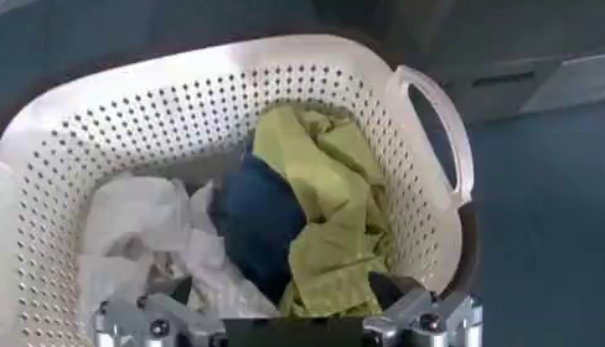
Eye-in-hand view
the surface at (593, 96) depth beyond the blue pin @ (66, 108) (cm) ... Not in the image
depth of the white laundry basket @ (42, 140) (cm) ... 39.2
